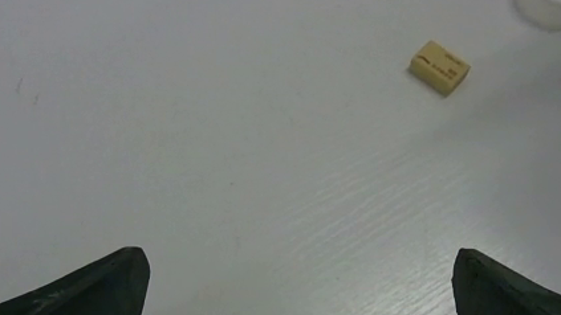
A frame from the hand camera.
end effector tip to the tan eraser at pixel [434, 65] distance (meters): 0.220
